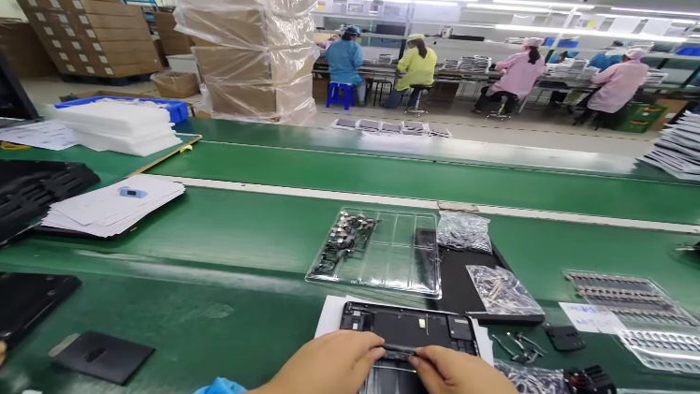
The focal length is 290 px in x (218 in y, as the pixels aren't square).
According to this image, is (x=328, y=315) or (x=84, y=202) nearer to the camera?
(x=328, y=315)

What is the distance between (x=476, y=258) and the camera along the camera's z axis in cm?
55.9

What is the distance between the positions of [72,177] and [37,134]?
1.841ft

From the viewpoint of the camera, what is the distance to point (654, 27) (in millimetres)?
3134

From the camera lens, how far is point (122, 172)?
2.575 feet

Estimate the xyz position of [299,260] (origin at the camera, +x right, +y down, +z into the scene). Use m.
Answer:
(-0.094, 0.159, 0.552)

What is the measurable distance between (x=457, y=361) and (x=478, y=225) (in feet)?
1.451

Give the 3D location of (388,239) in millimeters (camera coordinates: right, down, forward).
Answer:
(79, 114, 594)

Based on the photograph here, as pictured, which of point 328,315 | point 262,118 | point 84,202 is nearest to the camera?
point 328,315

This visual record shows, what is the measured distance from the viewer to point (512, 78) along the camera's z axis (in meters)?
3.761

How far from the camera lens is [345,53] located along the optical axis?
10.940 ft

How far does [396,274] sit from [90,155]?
38.23 inches

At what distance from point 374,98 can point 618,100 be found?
10.877 ft

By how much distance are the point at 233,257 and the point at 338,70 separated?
3831mm

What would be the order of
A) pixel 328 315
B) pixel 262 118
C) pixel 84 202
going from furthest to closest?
pixel 262 118 > pixel 84 202 > pixel 328 315

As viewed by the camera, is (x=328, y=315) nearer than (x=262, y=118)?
Yes

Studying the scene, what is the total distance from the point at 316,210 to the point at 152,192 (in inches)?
15.21

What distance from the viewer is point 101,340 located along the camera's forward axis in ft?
1.283

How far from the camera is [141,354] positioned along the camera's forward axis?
1.231 ft

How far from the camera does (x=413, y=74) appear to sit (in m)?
3.661

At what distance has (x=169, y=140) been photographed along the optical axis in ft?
3.077

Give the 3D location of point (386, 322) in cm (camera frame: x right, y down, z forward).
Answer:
(4.8, 21.5, 37.8)
